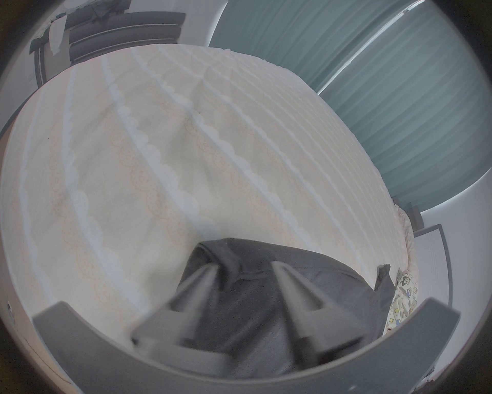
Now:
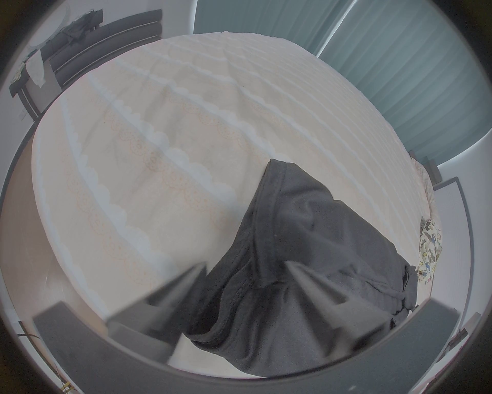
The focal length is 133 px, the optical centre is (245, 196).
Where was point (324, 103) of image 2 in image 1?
[305, 144]
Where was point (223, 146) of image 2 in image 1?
[129, 198]
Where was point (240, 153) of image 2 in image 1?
[145, 212]
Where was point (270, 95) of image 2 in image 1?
[231, 128]
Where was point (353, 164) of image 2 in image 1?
[322, 228]
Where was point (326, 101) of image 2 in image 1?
[310, 142]
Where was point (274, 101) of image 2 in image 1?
[232, 137]
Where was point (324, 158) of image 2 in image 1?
[278, 224]
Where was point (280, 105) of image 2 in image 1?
[239, 142]
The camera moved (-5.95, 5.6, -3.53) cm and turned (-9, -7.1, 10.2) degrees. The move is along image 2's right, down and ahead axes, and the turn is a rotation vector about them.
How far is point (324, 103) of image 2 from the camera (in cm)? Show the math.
Same point in image 1: (305, 144)
Lens distortion: too large to triangulate
Depth by eye ≈ 25.2 cm
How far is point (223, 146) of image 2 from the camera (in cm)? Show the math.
Same point in image 1: (129, 198)
Lens distortion: too large to triangulate
Depth by eye ≈ 13.3 cm
